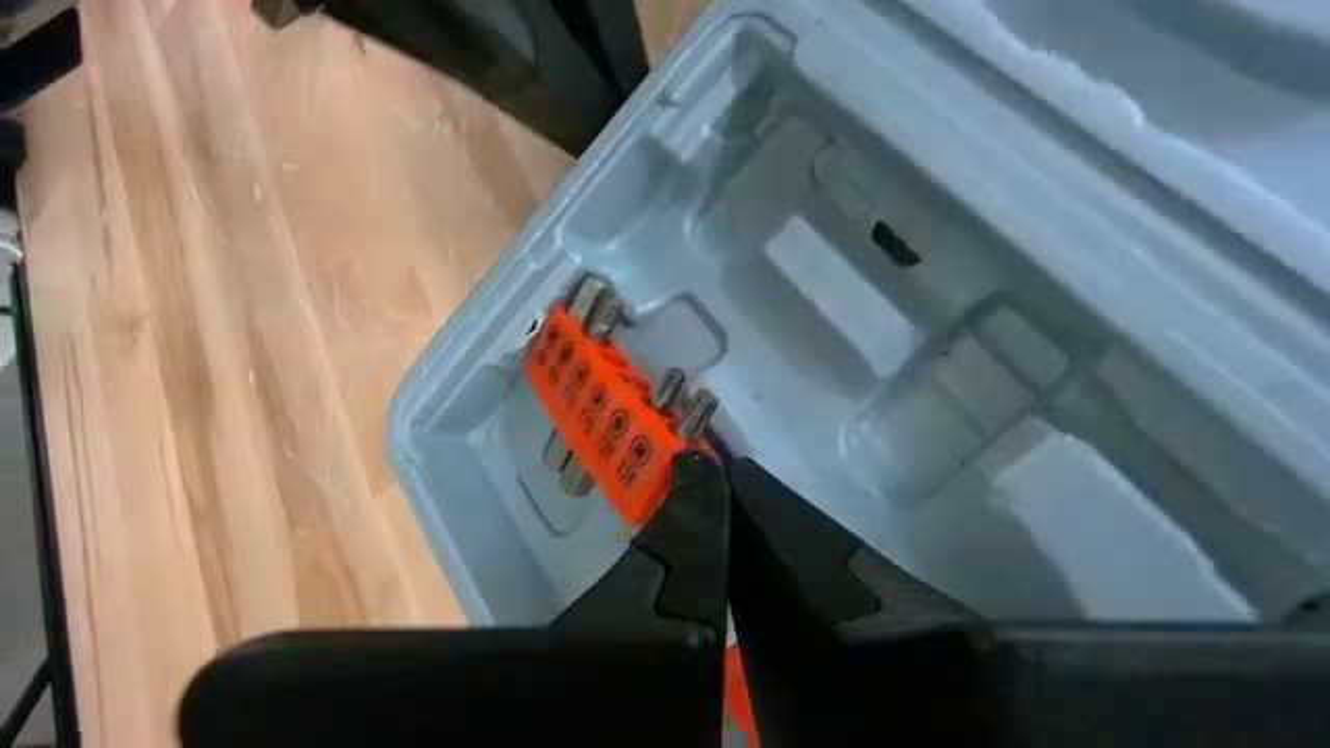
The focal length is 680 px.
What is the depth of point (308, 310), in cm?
21.1
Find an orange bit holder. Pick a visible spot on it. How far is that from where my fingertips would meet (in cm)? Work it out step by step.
Where the fingertips would meet: at (730, 491), depth ≈ 10.9 cm
Orange bit holder: at (605, 418), depth ≈ 12.1 cm
Ahead = object depth - fingertip depth = 12.1 - 10.9 = 1.2 cm
Right of the fingertips ≈ -2.1 cm
Down from the fingertips ≈ -1.1 cm
Total distance = √(ahead² + right² + down²) = √(1.2² + (-2.1)² + (-1.1)²) = 2.7 cm
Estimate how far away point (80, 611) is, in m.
0.264
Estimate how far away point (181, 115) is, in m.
0.272
